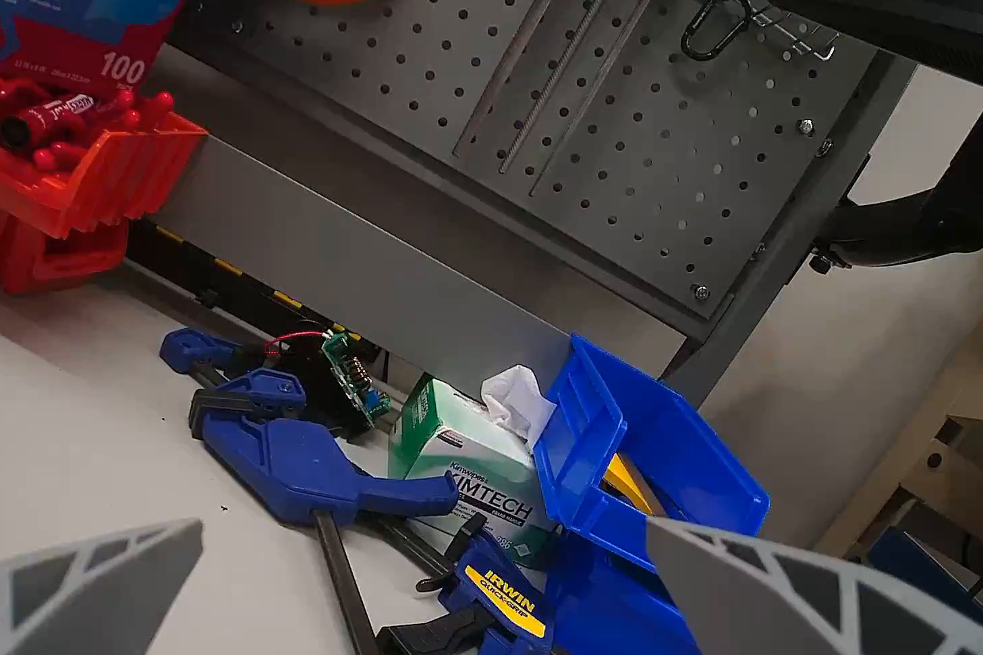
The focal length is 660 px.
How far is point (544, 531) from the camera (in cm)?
47.3
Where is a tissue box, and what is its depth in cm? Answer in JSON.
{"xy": [446, 429], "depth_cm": 44.7}
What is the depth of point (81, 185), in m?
0.34
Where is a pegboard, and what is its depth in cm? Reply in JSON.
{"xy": [685, 160], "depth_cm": 49.6}
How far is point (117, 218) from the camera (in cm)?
42.1
